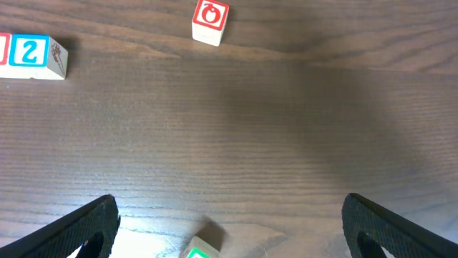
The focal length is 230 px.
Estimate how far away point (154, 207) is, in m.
0.219
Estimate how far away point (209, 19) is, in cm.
22.0
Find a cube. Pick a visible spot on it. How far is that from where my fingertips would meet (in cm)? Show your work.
Where the fingertips would meet: at (226, 213), depth ≈ 9.5 cm
Cube: at (207, 25), depth ≈ 21.9 cm
Forward = object depth - fingertip depth = 21.9 - 9.5 = 12.4 cm
Right of the fingertips ≈ -1.8 cm
Down from the fingertips ≈ -13.2 cm
Distance = sqrt(forward^2 + right^2 + down^2) = sqrt(12.4^2 + (-1.8)^2 + (-13.2)^2) = 18.2 cm
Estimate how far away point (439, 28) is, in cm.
28.7
